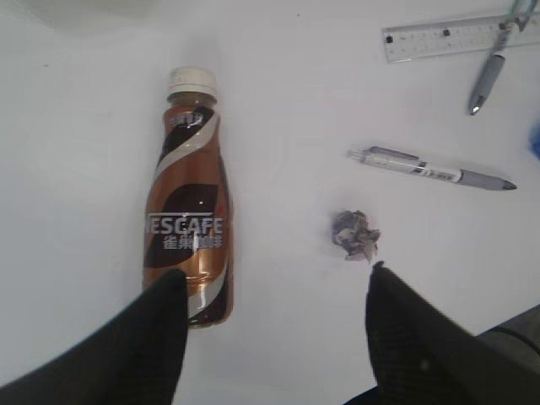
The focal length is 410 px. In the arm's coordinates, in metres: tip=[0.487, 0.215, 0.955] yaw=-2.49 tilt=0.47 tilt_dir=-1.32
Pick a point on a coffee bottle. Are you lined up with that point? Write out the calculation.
Coffee bottle: pixel (190, 237)
Spot straight below the gripper: (231, 252)
Offset right in the picture ≈ -0.026 m
Offset up in the picture ≈ 0.009 m
Picture right, in the arm's axes = (cos(yaw), sin(yaw)) = (cos(-2.49), sin(-2.49)) = (-0.795, -0.606)
Picture up, in the arm's axes = (-sin(yaw), cos(yaw)) = (0.606, -0.795)
Move = offset right * picture right + offset up * picture up = -0.026 * (-0.795, -0.606) + 0.009 * (0.606, -0.795) = (0.026, 0.009) m
Target = tip + move = (0.487, 0.215) + (0.026, 0.009) = (0.513, 0.224) m
Distance to move = sqrt(0.026^2 + 0.009^2) = 0.028 m
Lined up (within 0.02 m)? 0.028 >= 0.02, so no
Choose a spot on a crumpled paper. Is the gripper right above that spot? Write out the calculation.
Crumpled paper: pixel (354, 235)
Spot straight below the gripper: (231, 252)
Offset right in the picture ≈ 0.093 m
Offset up in the picture ≈ 0.008 m
Picture right, in the arm's axes = (cos(yaw), sin(yaw)) = (cos(-2.49), sin(-2.49)) = (-0.795, -0.606)
Picture up, in the arm's axes = (-sin(yaw), cos(yaw)) = (0.606, -0.795)
Move = offset right * picture right + offset up * picture up = 0.093 * (-0.795, -0.606) + 0.008 * (0.606, -0.795) = (-0.069, -0.063) m
Target = tip + move = (0.487, 0.215) + (-0.069, -0.063) = (0.418, 0.152) m
Distance to move = sqrt((-0.069)^2 + (-0.063)^2) = 0.093 m
Lined up (within 0.02 m)? 0.093 >= 0.02, so no
